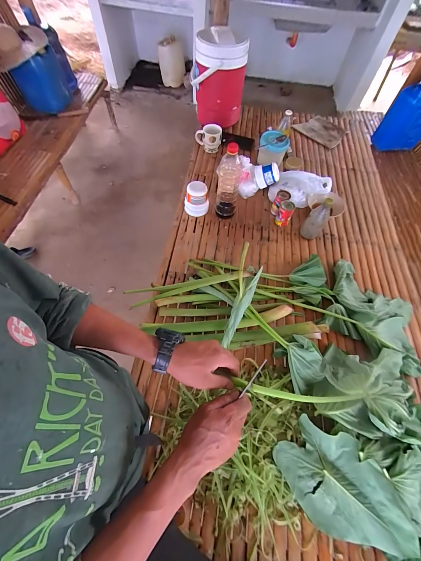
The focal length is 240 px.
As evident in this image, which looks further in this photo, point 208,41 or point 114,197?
point 114,197

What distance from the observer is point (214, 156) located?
1146 mm

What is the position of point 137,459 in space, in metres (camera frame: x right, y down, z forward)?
(-0.143, 0.352, 0.483)

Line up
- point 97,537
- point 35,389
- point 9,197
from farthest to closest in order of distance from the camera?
1. point 9,197
2. point 97,537
3. point 35,389

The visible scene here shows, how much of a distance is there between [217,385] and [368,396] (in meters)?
0.378

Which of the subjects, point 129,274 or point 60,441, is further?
point 129,274

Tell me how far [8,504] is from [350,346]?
2.577 feet

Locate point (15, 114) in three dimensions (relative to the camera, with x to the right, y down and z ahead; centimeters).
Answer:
(-126.0, -107.1, 158.2)

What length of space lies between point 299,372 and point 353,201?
0.755 metres

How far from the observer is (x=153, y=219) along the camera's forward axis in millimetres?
1898

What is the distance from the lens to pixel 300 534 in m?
0.510

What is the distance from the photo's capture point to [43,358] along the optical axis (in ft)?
0.799

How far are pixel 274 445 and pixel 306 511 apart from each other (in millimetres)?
135

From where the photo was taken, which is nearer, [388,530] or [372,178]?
[388,530]

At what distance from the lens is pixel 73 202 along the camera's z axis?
1991 millimetres

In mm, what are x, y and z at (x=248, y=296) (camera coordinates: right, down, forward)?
(112, 48, 724)

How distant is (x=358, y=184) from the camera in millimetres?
1089

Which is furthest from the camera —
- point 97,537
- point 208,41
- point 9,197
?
point 9,197

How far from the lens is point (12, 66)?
5.056 ft

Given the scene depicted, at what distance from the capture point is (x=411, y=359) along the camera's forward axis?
2.263ft

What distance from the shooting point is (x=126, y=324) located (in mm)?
427

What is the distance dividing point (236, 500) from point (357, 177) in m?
1.277

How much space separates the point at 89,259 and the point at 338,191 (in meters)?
1.687
